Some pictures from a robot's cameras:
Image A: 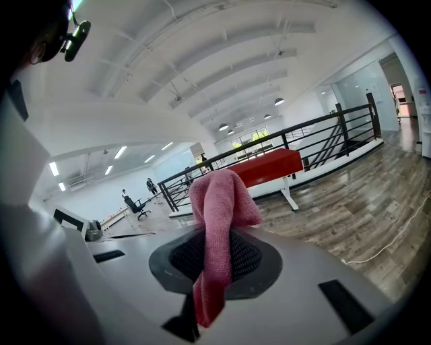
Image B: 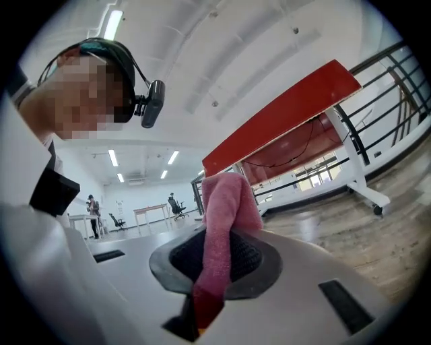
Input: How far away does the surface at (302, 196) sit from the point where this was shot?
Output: 33.6 in
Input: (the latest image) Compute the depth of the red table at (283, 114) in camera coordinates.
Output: 16.5 in
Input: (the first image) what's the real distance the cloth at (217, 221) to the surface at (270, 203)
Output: 66.8 in
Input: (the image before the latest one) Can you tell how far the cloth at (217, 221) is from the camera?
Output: 3.7 in
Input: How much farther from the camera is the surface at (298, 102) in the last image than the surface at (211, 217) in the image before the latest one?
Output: 10.3 in
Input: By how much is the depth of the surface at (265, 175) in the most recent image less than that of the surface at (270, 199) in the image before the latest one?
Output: 20.2 in
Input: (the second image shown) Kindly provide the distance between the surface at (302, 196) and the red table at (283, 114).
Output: 34.6 in
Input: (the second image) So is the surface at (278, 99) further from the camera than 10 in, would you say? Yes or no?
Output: yes
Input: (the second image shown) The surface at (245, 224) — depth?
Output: 3.9 in
